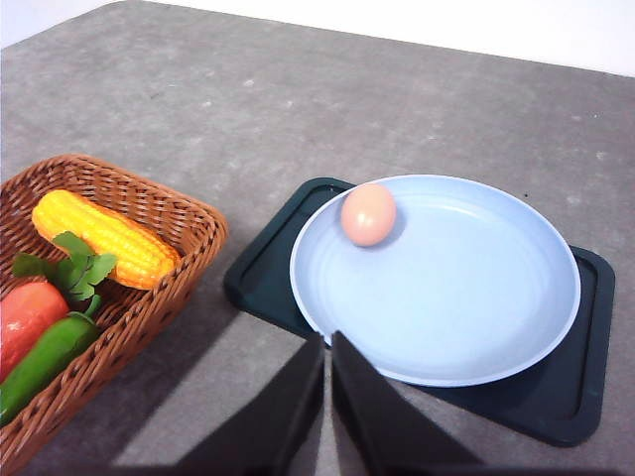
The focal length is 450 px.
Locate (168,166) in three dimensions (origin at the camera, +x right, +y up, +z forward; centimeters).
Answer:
(-16.4, 7.4, 46.9)

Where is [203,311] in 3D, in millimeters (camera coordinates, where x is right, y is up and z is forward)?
(-92, -56, 337)

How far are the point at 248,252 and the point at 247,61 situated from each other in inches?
15.10

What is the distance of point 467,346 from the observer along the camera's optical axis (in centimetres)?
29.8

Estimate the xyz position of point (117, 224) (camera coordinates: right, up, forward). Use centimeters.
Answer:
(-15.2, 0.9, 32.8)

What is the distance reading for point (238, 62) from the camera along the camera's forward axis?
641 mm

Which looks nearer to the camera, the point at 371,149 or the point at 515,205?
the point at 515,205

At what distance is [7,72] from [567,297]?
0.759m

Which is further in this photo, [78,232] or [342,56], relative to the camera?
[342,56]

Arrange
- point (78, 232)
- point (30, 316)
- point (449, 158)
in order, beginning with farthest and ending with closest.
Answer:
point (449, 158)
point (78, 232)
point (30, 316)

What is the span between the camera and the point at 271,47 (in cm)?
67.7

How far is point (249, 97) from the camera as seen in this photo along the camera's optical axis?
0.567 metres

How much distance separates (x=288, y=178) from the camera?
0.448 m

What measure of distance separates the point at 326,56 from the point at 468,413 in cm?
53.0

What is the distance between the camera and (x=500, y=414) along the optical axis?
10.58 inches

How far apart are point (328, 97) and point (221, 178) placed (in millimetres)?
194

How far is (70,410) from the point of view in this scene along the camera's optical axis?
0.250m

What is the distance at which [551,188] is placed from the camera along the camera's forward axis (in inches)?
16.65

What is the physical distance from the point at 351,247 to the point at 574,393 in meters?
0.181

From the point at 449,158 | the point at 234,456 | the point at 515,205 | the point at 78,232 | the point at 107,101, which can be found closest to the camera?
the point at 234,456

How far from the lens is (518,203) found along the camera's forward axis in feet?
1.169

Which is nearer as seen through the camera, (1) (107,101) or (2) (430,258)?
(2) (430,258)

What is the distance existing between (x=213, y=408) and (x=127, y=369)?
69mm
